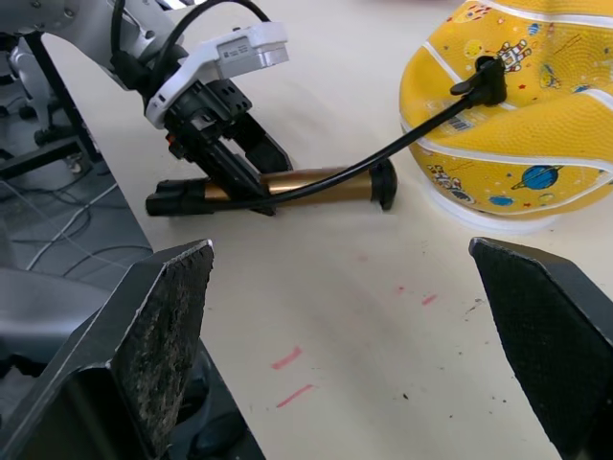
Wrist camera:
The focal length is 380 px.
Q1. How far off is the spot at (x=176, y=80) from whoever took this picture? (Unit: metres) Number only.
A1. 0.250

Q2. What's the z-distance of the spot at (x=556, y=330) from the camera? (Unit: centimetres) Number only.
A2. 6.9

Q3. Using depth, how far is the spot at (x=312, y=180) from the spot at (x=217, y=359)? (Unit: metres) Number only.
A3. 0.144

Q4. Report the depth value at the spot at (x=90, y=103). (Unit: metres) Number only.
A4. 0.454

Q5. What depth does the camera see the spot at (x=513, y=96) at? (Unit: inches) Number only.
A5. 10.0

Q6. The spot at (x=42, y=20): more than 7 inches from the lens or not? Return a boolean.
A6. true

